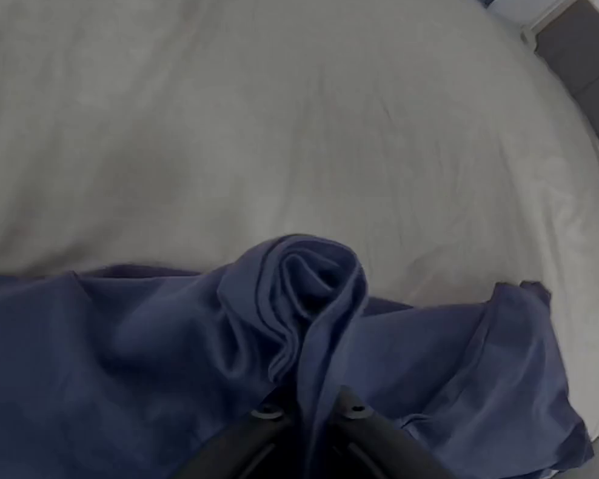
What distance is the blue shirt at (116, 375) from the camera at? Report lengths in centimeters. Leave out the unit. 13.0
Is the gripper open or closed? Closed, pinching some material
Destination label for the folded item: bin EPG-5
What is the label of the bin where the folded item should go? The folded item should go in bin EPG-5.
Please tell me whether the spot at pixel (564, 37) or the spot at pixel (467, 205) is farther from the camera. spot at pixel (564, 37)
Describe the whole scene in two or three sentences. A dark blue, slightly shiny piece of fabric lies across a pale beige or grey surface that looks covered in cloth. Two dark gripper fingers at the bottom pinch the fabric, raising a curled fold. The light is dim, and a small part of something grey shows in the top right corner.
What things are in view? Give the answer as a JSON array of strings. ["dark blue fabric", "pale cloth-like surface", "dark gripper fingers", "grey item in the top right corner"]
Compute the depth of the spot at pixel (314, 82) in camera coordinates. Report lengths in centimeters. Leave out the unit. 27.3
